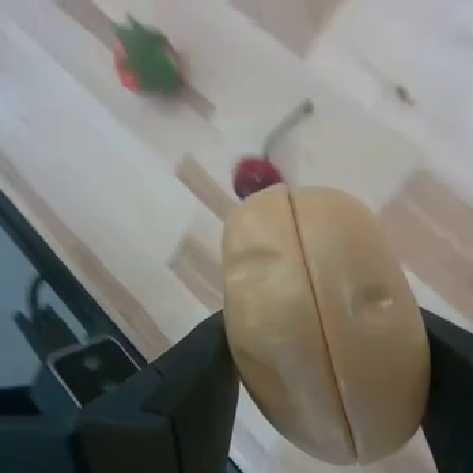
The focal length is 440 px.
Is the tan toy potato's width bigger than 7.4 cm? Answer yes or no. no
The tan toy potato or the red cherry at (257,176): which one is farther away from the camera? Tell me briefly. the red cherry
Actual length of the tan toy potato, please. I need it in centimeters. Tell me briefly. Looks like 5.6 cm.
